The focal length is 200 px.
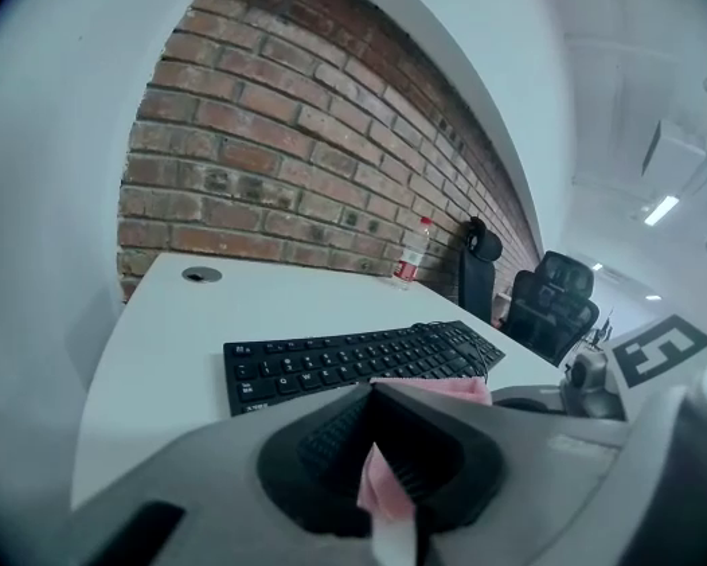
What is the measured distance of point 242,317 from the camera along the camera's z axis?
244 millimetres

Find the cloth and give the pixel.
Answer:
(387,477)

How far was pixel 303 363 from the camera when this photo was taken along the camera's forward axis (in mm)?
173

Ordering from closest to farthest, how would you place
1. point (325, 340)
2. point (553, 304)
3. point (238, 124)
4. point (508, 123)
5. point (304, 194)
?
point (325, 340)
point (238, 124)
point (304, 194)
point (508, 123)
point (553, 304)

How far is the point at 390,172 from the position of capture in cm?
52.7

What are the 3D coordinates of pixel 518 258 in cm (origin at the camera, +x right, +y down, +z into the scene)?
(164.8, -25.4, 167.5)

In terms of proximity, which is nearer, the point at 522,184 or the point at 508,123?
the point at 508,123

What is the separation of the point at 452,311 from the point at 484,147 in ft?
2.48

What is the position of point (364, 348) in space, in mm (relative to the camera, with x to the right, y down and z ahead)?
(13, 75, 224)

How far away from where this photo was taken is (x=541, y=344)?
853 mm

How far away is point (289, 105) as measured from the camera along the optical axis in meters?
0.33

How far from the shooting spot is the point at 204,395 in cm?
13.3

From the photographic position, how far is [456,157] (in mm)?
638

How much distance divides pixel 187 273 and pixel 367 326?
315 millimetres

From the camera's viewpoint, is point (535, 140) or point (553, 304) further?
point (553, 304)

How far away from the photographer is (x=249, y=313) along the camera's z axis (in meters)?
0.26

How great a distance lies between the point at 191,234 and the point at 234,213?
0.10 meters

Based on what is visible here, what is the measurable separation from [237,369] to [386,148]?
1.898ft
